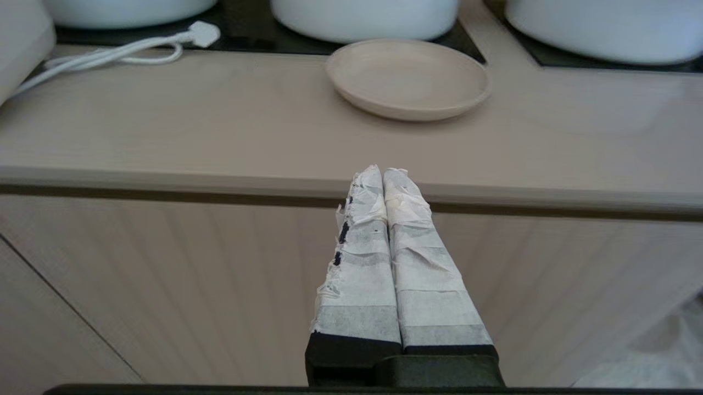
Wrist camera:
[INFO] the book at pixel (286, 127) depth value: No book in this image.
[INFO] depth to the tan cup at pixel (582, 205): Not in this picture.
